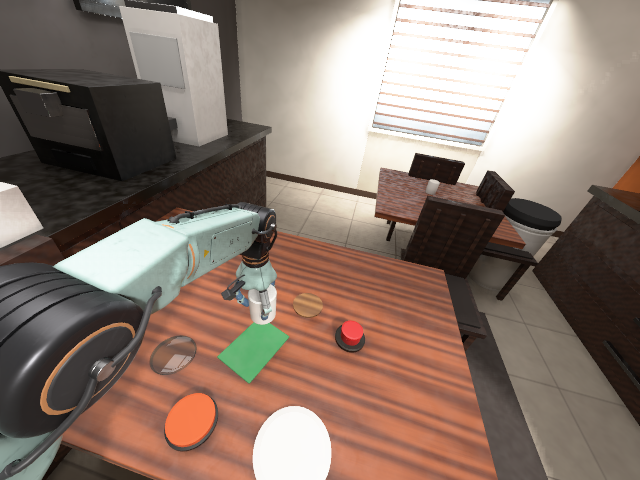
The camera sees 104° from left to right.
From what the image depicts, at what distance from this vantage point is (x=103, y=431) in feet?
1.894

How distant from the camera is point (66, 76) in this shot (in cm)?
105.0

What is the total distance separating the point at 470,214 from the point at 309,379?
1199 mm

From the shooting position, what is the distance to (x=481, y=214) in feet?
4.471

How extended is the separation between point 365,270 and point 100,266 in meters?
1.002

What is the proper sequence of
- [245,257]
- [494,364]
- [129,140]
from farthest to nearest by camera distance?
[494,364] → [129,140] → [245,257]

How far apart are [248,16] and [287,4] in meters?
0.451

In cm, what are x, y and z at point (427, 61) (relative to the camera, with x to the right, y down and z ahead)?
(109.1, -181.2, 256.5)

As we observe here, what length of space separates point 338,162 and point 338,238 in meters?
1.237

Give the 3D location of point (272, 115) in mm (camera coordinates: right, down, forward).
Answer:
(-601, -1576, 3199)

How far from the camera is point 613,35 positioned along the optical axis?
2.182 m

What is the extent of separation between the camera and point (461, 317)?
1.340 meters

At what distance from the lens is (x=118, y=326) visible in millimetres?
204

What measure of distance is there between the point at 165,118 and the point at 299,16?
220.1 centimetres

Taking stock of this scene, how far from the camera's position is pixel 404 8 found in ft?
7.844

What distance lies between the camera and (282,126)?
3.245 m

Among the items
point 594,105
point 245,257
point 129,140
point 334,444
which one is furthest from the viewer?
point 594,105

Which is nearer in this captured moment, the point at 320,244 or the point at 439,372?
the point at 439,372

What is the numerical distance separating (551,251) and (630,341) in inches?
38.21

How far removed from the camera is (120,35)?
163.2 cm

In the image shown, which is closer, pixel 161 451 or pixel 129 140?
pixel 161 451

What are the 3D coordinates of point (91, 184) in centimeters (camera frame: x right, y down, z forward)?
(-98.6, -23.9, 109.0)
